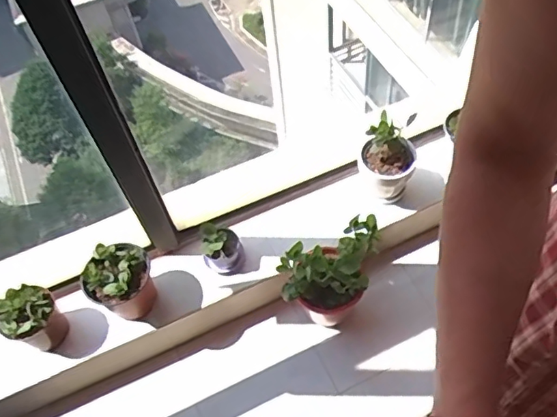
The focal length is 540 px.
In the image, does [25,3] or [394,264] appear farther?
[394,264]

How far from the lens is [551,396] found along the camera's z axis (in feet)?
2.076

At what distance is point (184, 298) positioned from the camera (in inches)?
51.22

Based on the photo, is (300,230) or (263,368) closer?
(263,368)

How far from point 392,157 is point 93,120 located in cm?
66.2

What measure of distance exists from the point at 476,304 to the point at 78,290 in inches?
42.15

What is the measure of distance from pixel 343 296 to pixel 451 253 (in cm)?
80.4

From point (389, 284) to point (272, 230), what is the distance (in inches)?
12.82

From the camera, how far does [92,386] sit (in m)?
1.231

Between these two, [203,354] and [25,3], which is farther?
[203,354]

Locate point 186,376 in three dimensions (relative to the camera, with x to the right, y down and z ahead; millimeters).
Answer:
(-212, 390, 1261)

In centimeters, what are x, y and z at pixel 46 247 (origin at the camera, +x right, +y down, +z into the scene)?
(-56.5, 9.6, 134.5)

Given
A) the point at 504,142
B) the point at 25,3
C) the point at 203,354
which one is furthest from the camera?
the point at 203,354

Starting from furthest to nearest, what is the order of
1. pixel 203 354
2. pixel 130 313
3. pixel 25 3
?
1. pixel 203 354
2. pixel 130 313
3. pixel 25 3

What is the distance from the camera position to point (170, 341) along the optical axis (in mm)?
1249

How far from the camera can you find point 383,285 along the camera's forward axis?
1.345 meters

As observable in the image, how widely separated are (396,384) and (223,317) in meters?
0.427

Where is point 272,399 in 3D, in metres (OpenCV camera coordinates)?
(-0.013, 0.434, 1.222)

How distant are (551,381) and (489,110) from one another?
0.404m

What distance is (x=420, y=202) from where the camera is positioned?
1.341 metres

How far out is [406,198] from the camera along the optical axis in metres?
1.346

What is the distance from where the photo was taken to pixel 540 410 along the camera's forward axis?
2.208 ft

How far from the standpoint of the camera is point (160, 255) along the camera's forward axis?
4.246ft
